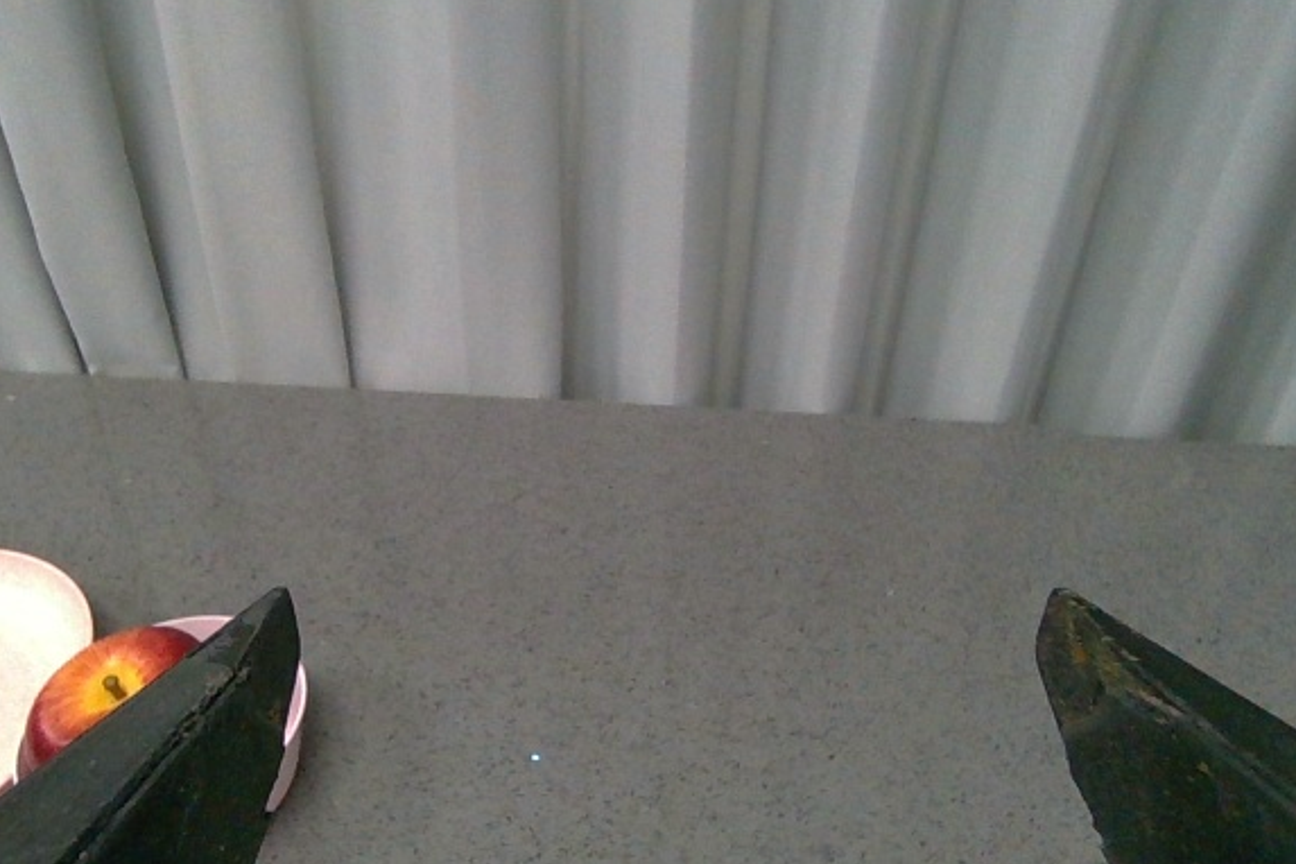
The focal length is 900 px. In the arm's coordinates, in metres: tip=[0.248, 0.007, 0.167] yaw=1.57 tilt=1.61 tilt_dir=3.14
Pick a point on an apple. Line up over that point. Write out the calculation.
Apple: at (127, 659)
Going straight down, the gripper lands: below the image
Error right in the image ≈ -0.182 m
Error up in the image ≈ 0.178 m
Image right, in the arm's axes = (cos(yaw), sin(yaw)) = (cos(1.57), sin(1.57)) = (0.001, 1.000)
Image up, in the arm's axes = (-sin(yaw), cos(yaw)) = (-1.000, 0.001)
Move = error right × image right + error up × image up = -0.182 × (0.001, 1.000) + 0.178 × (-1.000, 0.001) = (-0.178, -0.182) m
Target = tip + move = (0.248, 0.007) + (-0.178, -0.182) = (0.070, -0.175) m
Distance to move = √((-0.178)² + (-0.182)²) = 0.255 m
Lined up already (within 0.02 m)? 0.255 ≥ 0.02, so no
